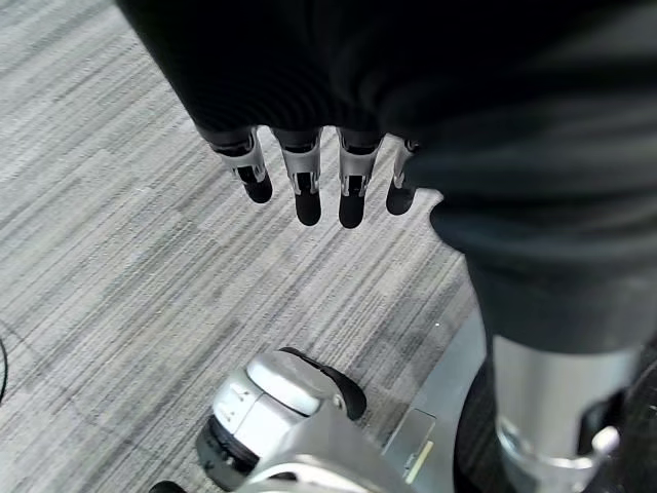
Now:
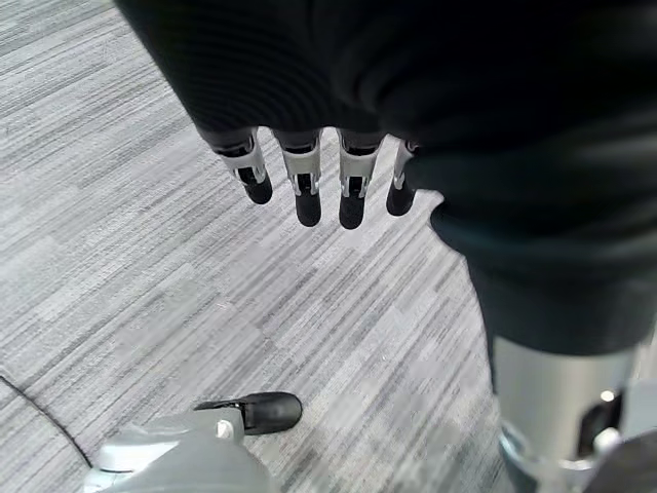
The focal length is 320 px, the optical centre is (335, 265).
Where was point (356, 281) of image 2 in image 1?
hidden
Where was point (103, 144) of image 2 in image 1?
[53, 32]
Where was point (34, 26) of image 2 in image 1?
out of view
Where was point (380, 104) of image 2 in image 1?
on the gripper
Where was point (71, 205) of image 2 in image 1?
[25, 91]
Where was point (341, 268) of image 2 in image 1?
hidden
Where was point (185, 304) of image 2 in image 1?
[134, 181]
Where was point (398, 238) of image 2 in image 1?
hidden
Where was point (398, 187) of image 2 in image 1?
on the gripper
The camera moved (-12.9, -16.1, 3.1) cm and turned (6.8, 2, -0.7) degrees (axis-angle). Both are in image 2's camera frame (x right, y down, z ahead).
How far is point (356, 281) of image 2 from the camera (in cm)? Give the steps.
In image 1: hidden, so can't triangulate
Estimated depth ≈ 64.6 cm
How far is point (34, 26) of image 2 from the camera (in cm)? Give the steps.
In image 1: out of view, so can't triangulate
Estimated depth ≈ 69.7 cm
